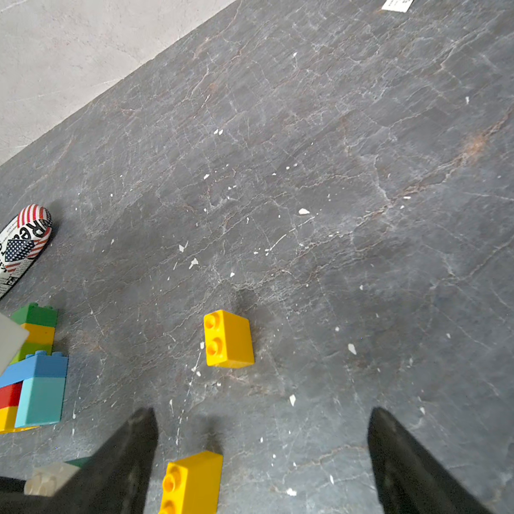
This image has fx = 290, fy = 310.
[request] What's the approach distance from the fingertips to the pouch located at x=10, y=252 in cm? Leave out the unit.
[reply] 27.2
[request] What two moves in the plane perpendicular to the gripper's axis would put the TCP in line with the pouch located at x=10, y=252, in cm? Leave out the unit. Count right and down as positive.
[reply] -33.5, 7.3
